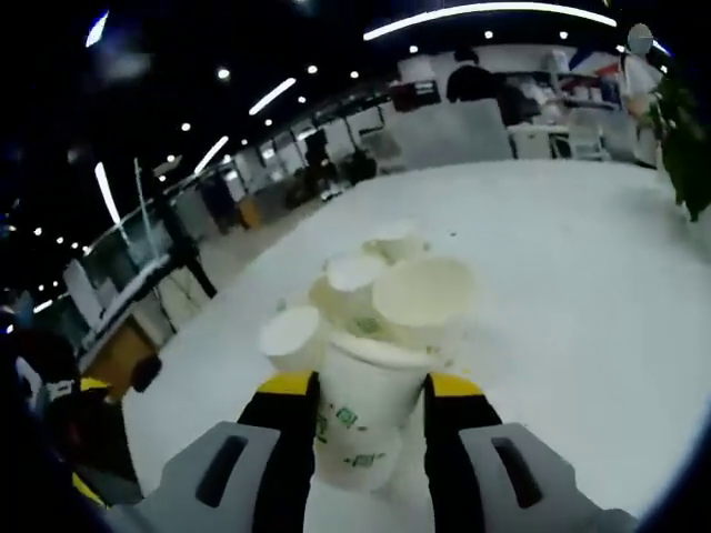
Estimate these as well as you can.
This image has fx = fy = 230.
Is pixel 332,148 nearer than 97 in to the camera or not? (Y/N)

N.

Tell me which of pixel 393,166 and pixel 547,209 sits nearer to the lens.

Pixel 547,209.

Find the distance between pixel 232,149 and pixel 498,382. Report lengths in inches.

About 235.8 in.

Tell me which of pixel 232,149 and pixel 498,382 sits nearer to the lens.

Pixel 498,382.

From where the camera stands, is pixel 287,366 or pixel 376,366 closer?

Pixel 376,366.

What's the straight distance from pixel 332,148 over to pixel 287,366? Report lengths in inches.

About 206.1 in.

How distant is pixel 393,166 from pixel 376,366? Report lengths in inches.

About 84.0 in.

